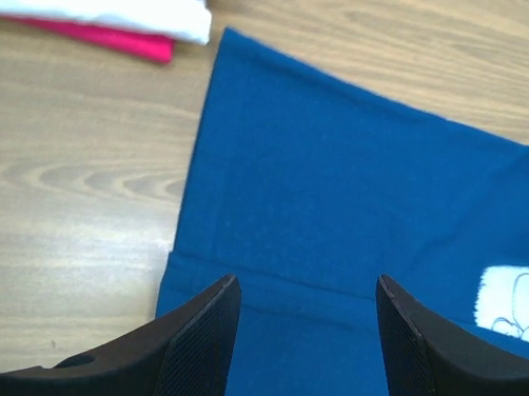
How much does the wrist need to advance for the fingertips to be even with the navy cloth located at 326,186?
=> Approx. 6.3 inches
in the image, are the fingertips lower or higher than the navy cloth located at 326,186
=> Lower
